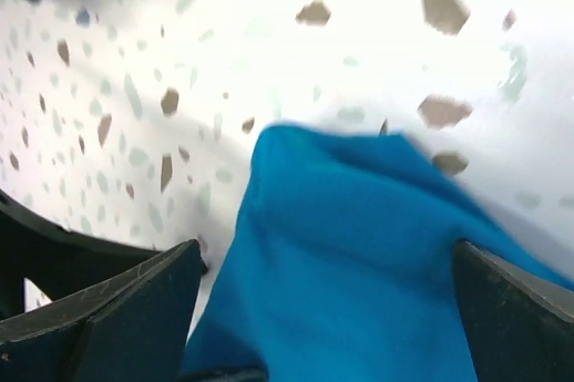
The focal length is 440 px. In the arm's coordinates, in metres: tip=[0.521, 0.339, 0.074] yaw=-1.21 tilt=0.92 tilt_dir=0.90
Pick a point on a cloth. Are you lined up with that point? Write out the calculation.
Cloth: at (334, 289)
Spot straight below the gripper: (362, 238)
Gap right in the image ≈ -0.015 m
Gap up in the image ≈ -0.024 m
Image right, in the arm's axes = (cos(yaw), sin(yaw)) = (cos(-1.21), sin(-1.21)) = (0.353, -0.936)
Image up, in the arm's axes = (-sin(yaw), cos(yaw)) = (0.936, 0.353)
Move = gap right · image right + gap up · image up = -0.015 · (0.353, -0.936) + (-0.024) · (0.936, 0.353) = (-0.028, 0.006) m
Goal = tip + move = (0.521, 0.339) + (-0.028, 0.006) = (0.493, 0.345) m
Length of the move = √((-0.028)² + 0.006²) = 0.029 m
Lined up (within 0.02 m)? 0.029 ≥ 0.02, so no
